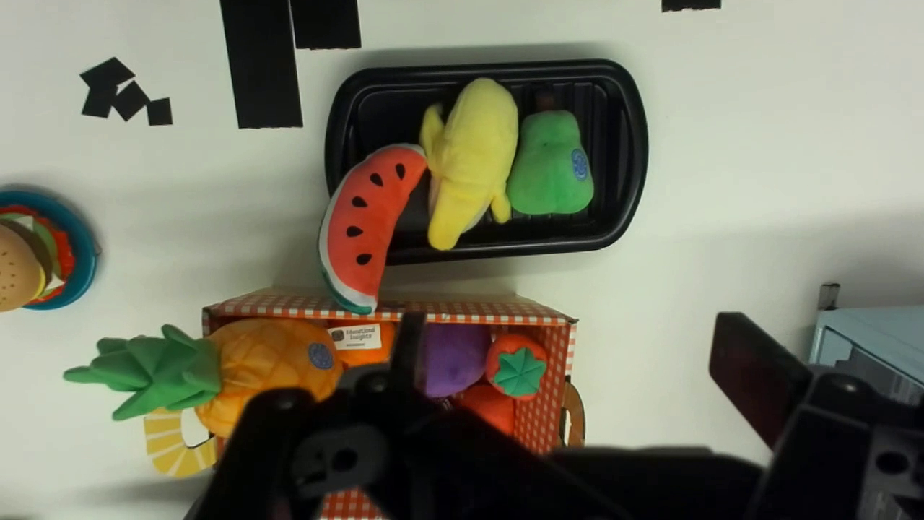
Prompt: If a tool sweeps the pineapple plush at (181,373) leftward in the camera image, does the pineapple plush at (181,373) get closer to the watermelon plush at (367,204)?
Response: no

Prompt: Using pixel coordinates with the origin at the top-left corner, does the watermelon plush at (367,204) have a smaller x value than the pineapple plush at (181,373)?
Response: no

